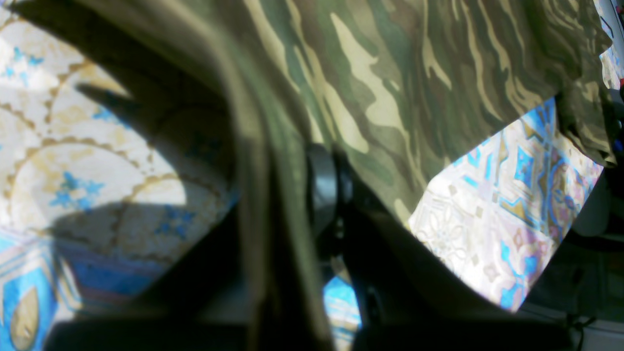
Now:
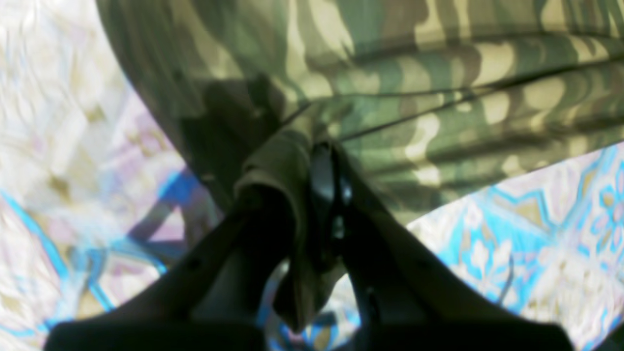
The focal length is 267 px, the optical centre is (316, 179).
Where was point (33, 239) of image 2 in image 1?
out of view
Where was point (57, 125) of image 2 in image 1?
out of view
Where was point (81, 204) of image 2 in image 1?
out of view
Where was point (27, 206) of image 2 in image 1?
out of view
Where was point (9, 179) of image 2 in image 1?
out of view
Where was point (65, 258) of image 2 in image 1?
out of view
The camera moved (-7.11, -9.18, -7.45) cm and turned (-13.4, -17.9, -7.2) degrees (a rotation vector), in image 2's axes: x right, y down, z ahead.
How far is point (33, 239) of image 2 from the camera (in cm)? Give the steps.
In image 1: out of view, so can't triangulate
Estimated depth ≈ 12.4 cm
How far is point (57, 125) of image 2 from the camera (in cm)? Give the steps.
In image 1: out of view, so can't triangulate
Estimated depth ≈ 11.2 cm
